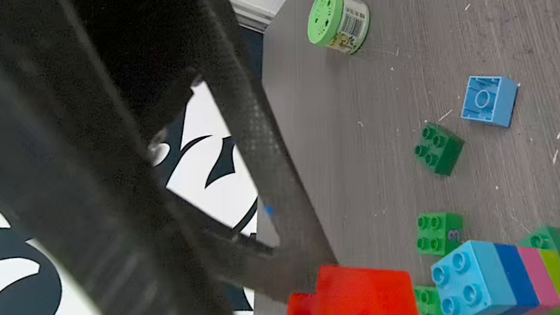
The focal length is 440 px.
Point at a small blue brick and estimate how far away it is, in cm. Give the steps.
Position in the image: (491, 92)
Edges: (466, 94), (513, 104)
Apparent span = sqrt((513 - 466)**2 + (104 - 94)**2) = 48 px
Real span ~ 3.7 cm
Distance from the camera = focal length * real span / apparent span = 440 * 3.7 / 48 = 33.9 cm
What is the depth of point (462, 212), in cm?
35.3
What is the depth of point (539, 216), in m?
0.297
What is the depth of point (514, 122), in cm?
32.6
